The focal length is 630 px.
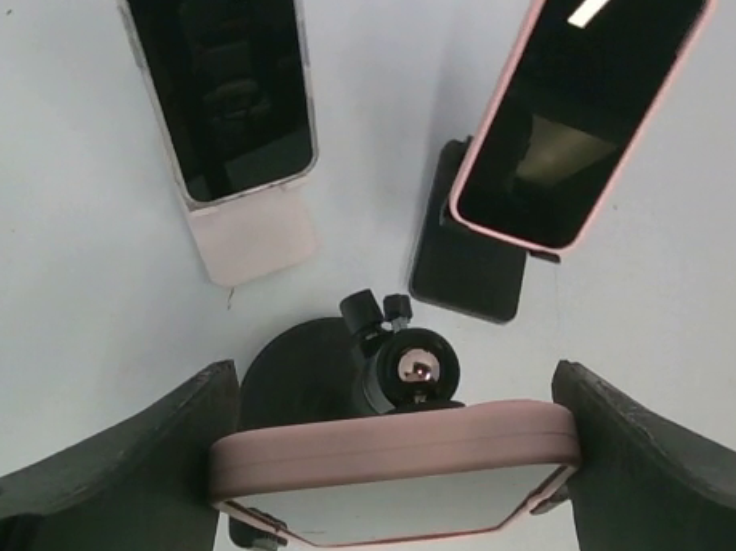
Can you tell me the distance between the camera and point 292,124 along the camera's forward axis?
322 millimetres

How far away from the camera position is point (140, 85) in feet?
1.31

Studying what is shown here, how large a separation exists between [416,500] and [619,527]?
0.04m

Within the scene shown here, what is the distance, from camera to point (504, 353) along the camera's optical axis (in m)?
0.39

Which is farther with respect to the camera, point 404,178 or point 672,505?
point 404,178

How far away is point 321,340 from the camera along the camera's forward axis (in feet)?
1.19

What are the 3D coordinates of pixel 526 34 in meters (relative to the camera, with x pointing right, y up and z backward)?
(0.072, 0.109, -0.281)

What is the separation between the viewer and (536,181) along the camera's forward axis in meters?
0.32

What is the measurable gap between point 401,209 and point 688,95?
26.1cm

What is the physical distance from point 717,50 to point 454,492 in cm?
51.2

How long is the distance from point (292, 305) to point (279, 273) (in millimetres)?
21

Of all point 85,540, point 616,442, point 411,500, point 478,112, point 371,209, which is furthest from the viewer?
point 478,112

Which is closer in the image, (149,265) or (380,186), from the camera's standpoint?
(149,265)

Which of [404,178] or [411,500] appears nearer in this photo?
[411,500]

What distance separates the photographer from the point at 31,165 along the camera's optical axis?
0.37 m

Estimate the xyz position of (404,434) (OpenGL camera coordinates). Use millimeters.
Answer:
(7, -29, -114)

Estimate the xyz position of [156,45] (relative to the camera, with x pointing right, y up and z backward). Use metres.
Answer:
(-0.088, 0.096, -0.267)

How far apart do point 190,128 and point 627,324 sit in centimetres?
29.7

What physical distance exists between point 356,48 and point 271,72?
157mm

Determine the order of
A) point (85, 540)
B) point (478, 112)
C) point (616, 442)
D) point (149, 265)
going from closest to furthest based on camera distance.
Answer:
point (85, 540)
point (616, 442)
point (149, 265)
point (478, 112)

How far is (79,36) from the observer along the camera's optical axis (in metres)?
0.40

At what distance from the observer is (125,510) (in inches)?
3.45

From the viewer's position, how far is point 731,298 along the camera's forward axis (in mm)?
429
